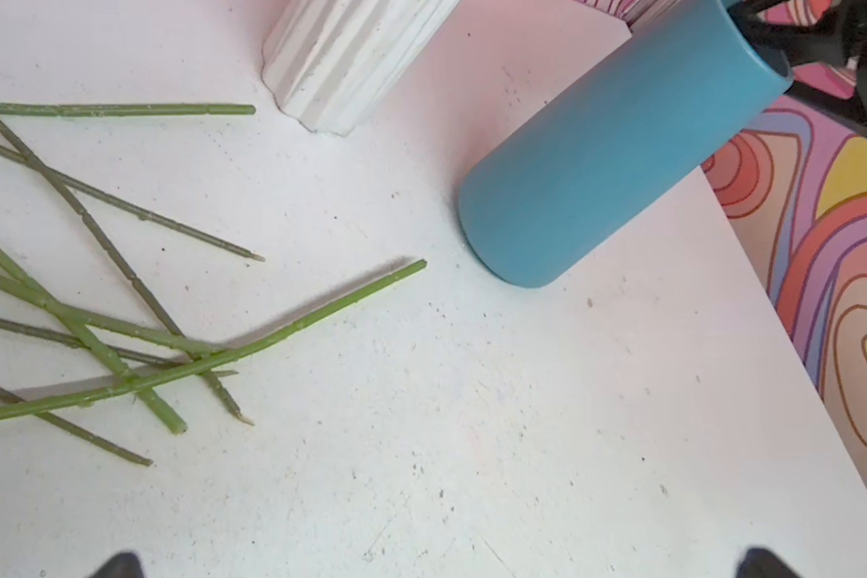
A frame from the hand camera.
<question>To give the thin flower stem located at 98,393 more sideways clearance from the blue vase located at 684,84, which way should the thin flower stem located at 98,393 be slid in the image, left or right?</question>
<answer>left</answer>
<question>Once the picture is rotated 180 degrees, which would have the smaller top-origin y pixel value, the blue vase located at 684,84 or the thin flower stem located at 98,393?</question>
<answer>the thin flower stem</answer>
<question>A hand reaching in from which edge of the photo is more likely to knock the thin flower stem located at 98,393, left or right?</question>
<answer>left</answer>
